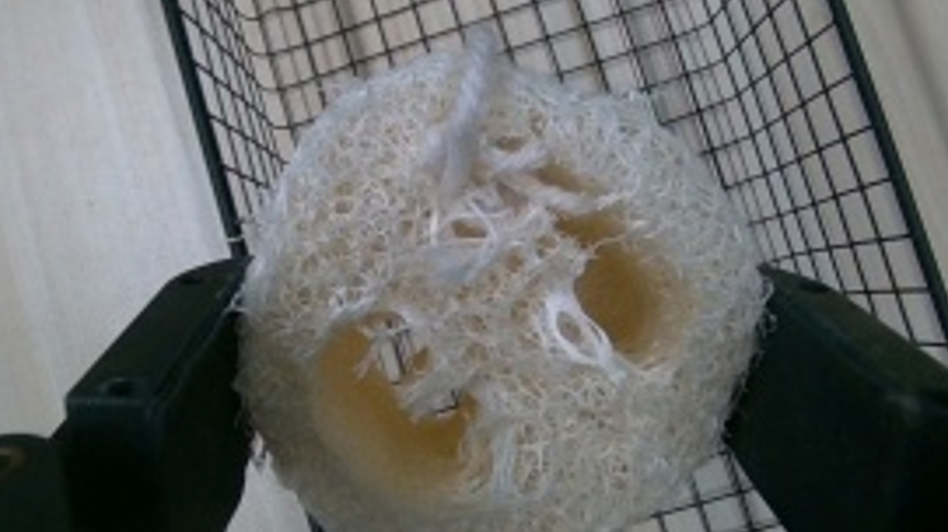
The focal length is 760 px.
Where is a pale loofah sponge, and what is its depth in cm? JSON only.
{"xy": [505, 295], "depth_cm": 7.9}
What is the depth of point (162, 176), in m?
0.260
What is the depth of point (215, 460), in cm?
8.0
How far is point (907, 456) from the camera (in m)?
0.066
